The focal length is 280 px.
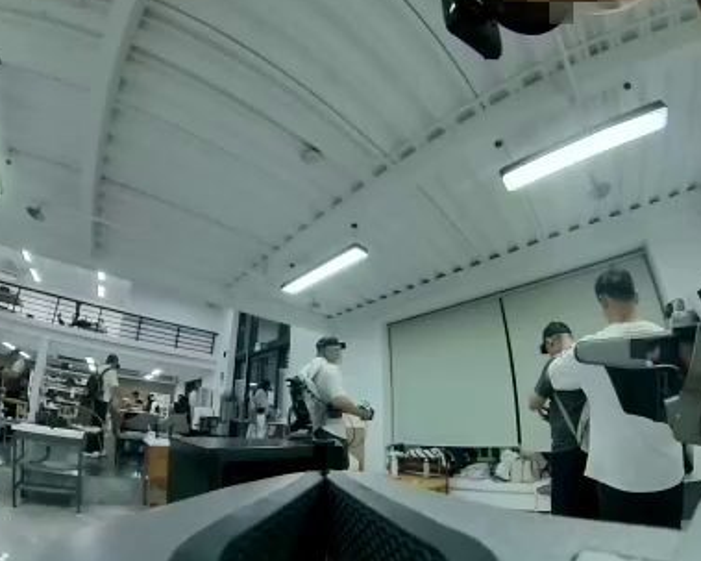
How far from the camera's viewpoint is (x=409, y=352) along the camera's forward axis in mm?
4052

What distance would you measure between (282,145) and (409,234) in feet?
5.271

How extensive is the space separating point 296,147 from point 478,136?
126.0 cm

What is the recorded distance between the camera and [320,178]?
7.527 feet

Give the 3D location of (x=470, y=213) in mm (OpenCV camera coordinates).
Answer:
(1192, -681, 2705)

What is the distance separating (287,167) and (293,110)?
0.506 metres

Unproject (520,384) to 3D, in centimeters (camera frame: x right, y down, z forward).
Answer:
(202.7, 114.9, 287.6)

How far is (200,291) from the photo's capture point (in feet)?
11.938

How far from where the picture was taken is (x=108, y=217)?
7.508 feet

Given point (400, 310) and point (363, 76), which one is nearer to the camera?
point (363, 76)

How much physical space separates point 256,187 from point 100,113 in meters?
1.303

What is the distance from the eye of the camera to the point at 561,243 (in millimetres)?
2904

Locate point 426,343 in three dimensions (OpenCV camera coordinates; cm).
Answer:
(111.5, 89.6, 392.8)

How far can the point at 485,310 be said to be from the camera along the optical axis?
3507 millimetres

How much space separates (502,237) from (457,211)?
802 mm

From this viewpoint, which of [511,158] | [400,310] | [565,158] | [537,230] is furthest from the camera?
[400,310]

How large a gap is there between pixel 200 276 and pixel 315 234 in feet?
6.269

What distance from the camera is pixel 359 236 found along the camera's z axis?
2993 millimetres

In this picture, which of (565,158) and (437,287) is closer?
(565,158)

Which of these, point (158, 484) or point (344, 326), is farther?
point (344, 326)

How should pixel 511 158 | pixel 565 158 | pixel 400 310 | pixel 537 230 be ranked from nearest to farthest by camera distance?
pixel 565 158
pixel 511 158
pixel 537 230
pixel 400 310

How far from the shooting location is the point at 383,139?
1.975 meters

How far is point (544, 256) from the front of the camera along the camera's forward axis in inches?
118.75
